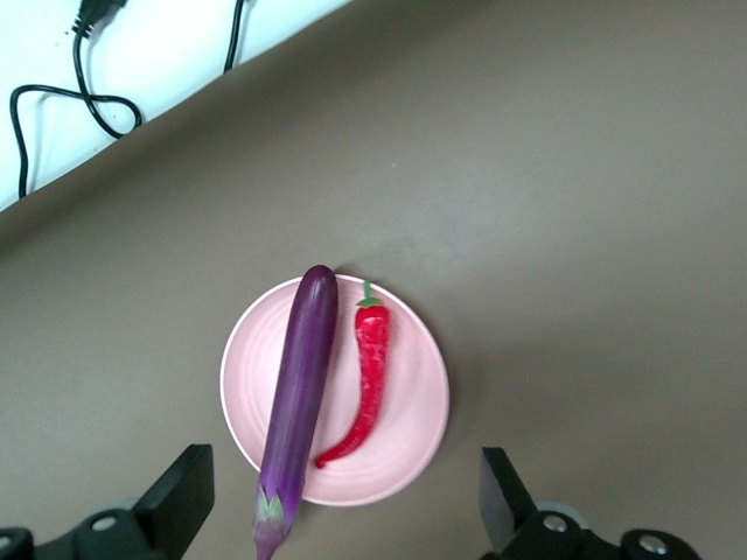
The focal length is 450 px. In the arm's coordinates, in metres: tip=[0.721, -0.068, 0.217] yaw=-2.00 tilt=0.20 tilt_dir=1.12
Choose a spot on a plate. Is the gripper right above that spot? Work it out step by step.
Plate: at (409, 349)
Where the gripper would land: (416, 339)
Gap right in the picture ≈ -0.007 m
Gap up in the picture ≈ -0.010 m
Picture right, in the arm's axes = (cos(yaw), sin(yaw)) = (cos(-2.00), sin(-2.00)) = (-0.416, -0.909)
Picture up, in the arm's axes = (-sin(yaw), cos(yaw)) = (0.909, -0.416)
Move = gap right × picture right + gap up × picture up = -0.007 × (-0.416, -0.909) + (-0.010) × (0.909, -0.416) = (-0.006, 0.011) m
New position = tip + move = (0.721, -0.068) + (-0.006, 0.011) = (0.715, -0.057) m
Length of the move = √((-0.006)² + 0.011²) = 0.013 m
Lined up (within 0.02 m)? 0.013 < 0.02, so yes
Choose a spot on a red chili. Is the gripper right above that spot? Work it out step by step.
Red chili: at (368, 385)
Where the gripper would land: (416, 339)
Gap right in the picture ≈ -0.037 m
Gap up in the picture ≈ -0.035 m
Picture right, in the arm's axes = (cos(yaw), sin(yaw)) = (cos(-2.00), sin(-2.00)) = (-0.416, -0.909)
Picture up, in the arm's axes = (-sin(yaw), cos(yaw)) = (0.909, -0.416)
Move = gap right × picture right + gap up × picture up = -0.037 × (-0.416, -0.909) + (-0.035) × (0.909, -0.416) = (-0.016, 0.048) m
New position = tip + move = (0.721, -0.068) + (-0.016, 0.048) = (0.705, -0.020) m
Length of the move = √((-0.016)² + 0.048²) = 0.051 m
Lined up (within 0.02 m)? 0.051 ≥ 0.02, so no
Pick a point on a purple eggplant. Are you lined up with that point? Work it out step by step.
Purple eggplant: at (299, 390)
Where the gripper would land: (416, 339)
Gap right in the picture ≈ -0.085 m
Gap up in the picture ≈ -0.032 m
Picture right, in the arm's axes = (cos(yaw), sin(yaw)) = (cos(-2.00), sin(-2.00)) = (-0.416, -0.909)
Picture up, in the arm's axes = (-sin(yaw), cos(yaw)) = (0.909, -0.416)
Move = gap right × picture right + gap up × picture up = -0.085 × (-0.416, -0.909) + (-0.032) × (0.909, -0.416) = (0.006, 0.091) m
New position = tip + move = (0.721, -0.068) + (0.006, 0.091) = (0.727, 0.023) m
Length of the move = √(0.006² + 0.091²) = 0.091 m
Lined up (within 0.02 m)? 0.091 ≥ 0.02, so no
